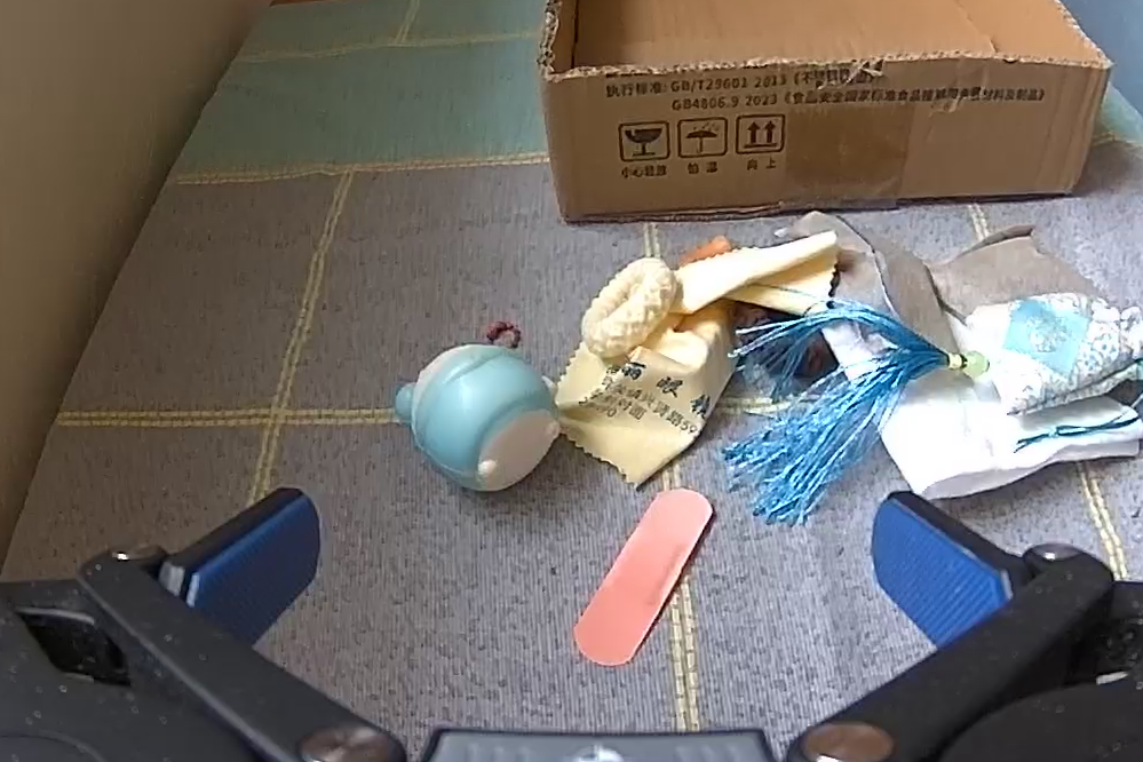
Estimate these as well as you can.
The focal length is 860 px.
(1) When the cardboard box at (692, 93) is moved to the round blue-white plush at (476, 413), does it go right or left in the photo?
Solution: left
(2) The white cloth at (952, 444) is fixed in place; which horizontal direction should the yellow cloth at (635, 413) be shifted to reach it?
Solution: right
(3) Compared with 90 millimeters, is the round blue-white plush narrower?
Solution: yes
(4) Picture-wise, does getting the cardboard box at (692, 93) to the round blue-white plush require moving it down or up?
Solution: down
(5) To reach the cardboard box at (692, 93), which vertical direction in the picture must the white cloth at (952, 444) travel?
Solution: up
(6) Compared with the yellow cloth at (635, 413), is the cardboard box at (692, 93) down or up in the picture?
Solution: up
